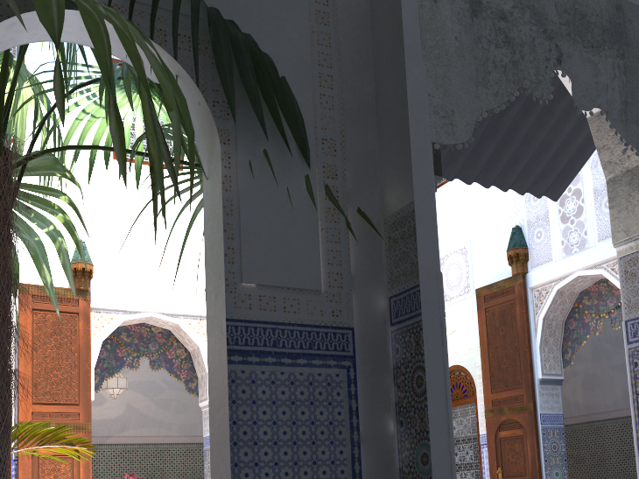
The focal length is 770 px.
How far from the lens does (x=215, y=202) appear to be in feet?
7.01

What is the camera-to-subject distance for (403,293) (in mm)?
2359

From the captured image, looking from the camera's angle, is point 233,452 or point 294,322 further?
point 294,322

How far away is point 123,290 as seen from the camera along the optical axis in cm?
682

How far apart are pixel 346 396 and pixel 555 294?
4.59 metres

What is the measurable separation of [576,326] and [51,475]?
14.9 ft

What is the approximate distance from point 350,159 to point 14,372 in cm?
122

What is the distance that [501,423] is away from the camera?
658cm

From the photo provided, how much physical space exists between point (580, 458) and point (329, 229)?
295 inches

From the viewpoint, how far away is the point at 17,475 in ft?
19.4

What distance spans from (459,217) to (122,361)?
3.52 metres

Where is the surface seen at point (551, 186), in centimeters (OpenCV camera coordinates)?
(117, -26, 395)

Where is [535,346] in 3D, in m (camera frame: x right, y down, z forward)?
(1.86, 0.90, 6.51)

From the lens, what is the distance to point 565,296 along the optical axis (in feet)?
21.3

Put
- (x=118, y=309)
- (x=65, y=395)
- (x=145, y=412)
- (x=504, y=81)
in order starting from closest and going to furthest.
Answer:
(x=504, y=81), (x=65, y=395), (x=118, y=309), (x=145, y=412)

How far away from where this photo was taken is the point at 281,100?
94.4 inches

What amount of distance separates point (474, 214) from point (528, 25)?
4.95 metres

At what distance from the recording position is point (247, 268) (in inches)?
87.6

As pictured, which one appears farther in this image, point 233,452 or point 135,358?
point 135,358

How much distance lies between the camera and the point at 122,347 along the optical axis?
6.94 meters

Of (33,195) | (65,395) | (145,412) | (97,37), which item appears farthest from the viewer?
(145,412)

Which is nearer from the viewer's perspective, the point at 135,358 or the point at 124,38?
the point at 124,38

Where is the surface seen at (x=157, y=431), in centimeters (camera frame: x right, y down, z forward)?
(-191, 223, 883)
